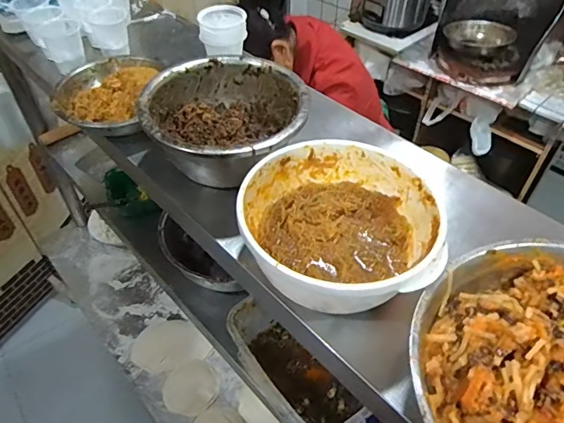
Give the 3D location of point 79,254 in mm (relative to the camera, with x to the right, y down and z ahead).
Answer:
(-458, 98, 992)

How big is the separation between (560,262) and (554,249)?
0.046 feet

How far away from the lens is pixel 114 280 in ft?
3.13

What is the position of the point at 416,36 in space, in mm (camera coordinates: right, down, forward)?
(529, -687, 1783)

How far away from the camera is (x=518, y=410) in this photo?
316mm

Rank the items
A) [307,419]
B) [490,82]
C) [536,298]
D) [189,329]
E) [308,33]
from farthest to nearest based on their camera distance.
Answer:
[490,82]
[308,33]
[189,329]
[307,419]
[536,298]

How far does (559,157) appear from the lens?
153.1cm

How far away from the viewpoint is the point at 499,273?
1.305 feet

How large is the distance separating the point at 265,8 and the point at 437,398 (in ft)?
2.64

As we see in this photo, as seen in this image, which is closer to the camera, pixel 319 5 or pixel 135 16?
pixel 135 16

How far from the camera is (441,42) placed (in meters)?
1.66

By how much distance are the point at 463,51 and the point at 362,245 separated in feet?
4.70

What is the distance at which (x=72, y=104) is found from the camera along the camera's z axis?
0.55 m

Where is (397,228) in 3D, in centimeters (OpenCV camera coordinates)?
(11.2, 1.7, 44.0)

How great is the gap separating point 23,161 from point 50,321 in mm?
509

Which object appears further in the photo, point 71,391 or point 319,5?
point 319,5

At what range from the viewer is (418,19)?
69.04 inches

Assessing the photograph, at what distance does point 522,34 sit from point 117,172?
58.61 inches

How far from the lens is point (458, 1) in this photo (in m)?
1.61

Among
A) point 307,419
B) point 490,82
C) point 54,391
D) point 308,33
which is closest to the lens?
point 307,419

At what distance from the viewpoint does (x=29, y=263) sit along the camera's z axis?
1276 millimetres

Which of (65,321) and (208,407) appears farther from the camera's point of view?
(65,321)

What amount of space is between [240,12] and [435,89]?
136.1cm
